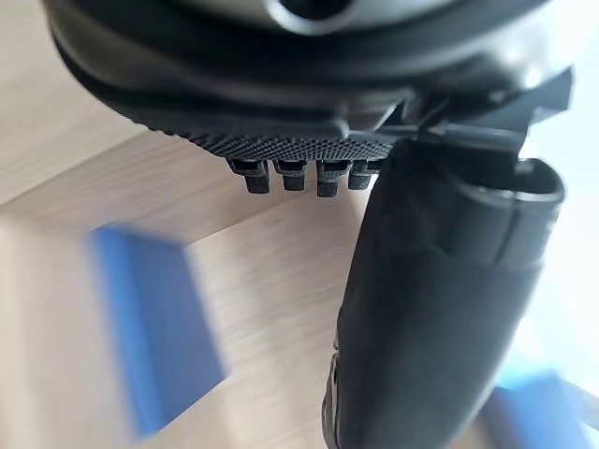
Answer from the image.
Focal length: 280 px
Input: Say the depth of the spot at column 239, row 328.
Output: approx. 58.9cm
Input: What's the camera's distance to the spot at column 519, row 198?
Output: approx. 5.0cm
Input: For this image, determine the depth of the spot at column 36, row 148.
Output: approx. 25.2cm
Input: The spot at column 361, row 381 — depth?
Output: approx. 7.3cm
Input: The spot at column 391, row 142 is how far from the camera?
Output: approx. 6.5cm
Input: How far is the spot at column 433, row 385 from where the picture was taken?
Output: approx. 6.4cm
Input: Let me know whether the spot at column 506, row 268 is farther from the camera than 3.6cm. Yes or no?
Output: yes
